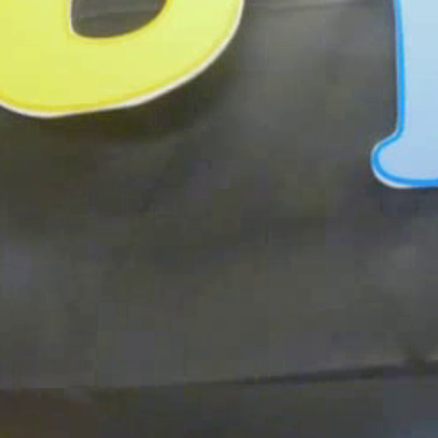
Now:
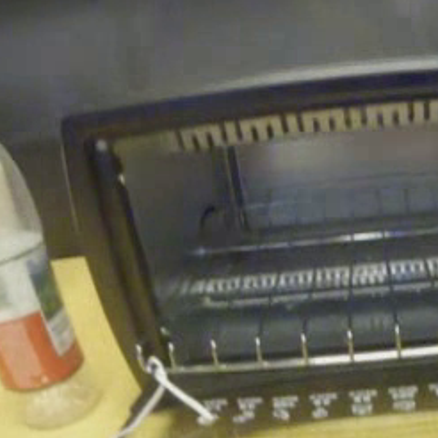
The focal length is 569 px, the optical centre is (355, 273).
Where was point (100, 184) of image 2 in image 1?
out of view
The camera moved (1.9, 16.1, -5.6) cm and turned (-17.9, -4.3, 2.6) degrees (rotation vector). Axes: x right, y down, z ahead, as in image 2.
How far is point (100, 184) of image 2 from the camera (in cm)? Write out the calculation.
Same point in image 1: out of view, so can't triangulate
Estimated depth ~ 27.9 cm
